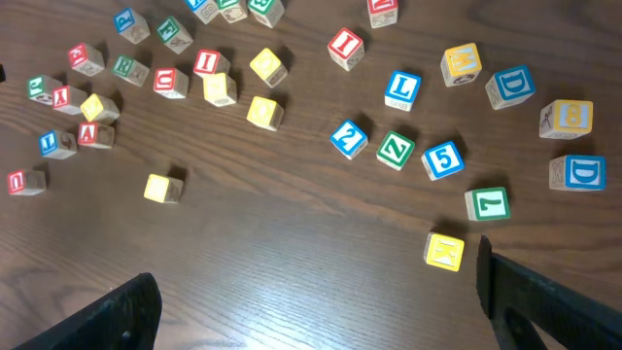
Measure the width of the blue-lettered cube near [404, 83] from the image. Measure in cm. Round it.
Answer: roughly 3 cm
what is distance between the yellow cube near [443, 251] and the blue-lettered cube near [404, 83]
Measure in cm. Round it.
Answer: Best guess: 17 cm.
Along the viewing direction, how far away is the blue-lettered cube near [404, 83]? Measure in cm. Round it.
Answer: That's 33 cm.
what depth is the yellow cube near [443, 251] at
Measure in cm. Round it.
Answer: I'd estimate 30 cm.
